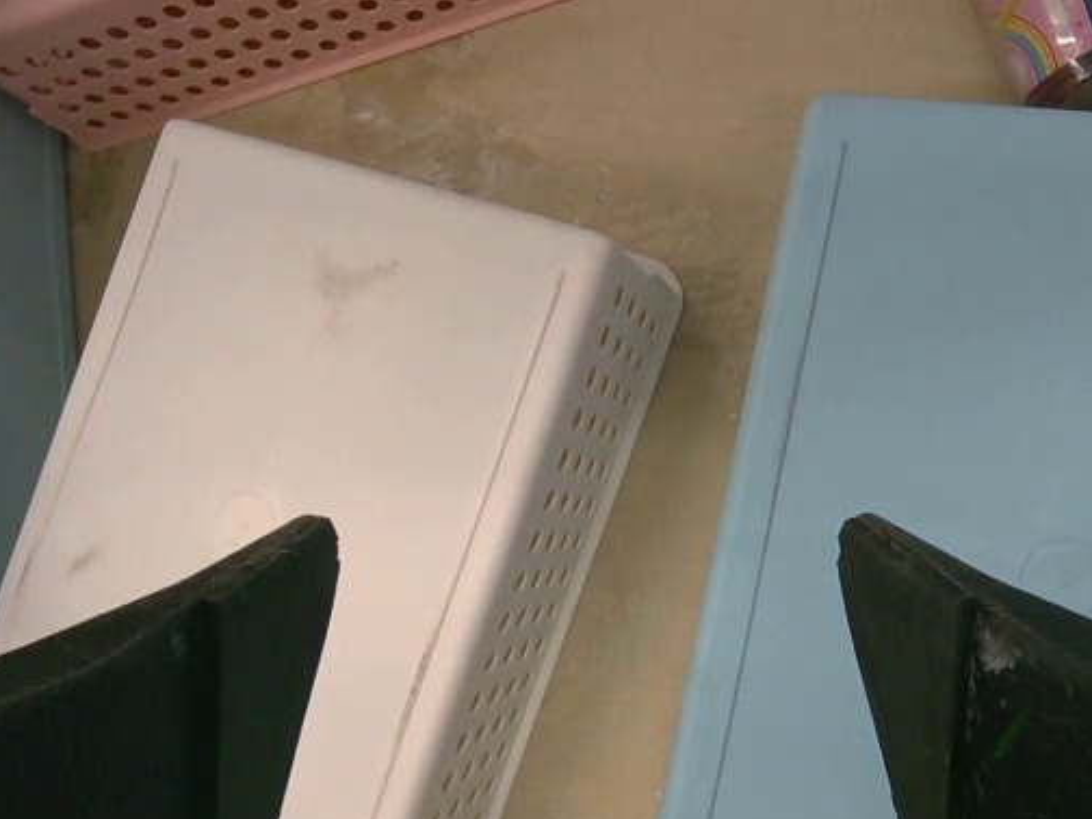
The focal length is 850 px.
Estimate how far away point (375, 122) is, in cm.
39.7
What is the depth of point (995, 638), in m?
0.092
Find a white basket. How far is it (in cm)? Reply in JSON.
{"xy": [417, 365], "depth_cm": 28.4}
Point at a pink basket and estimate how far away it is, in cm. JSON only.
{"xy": [128, 20], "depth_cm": 35.7}
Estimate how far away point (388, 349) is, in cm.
28.8
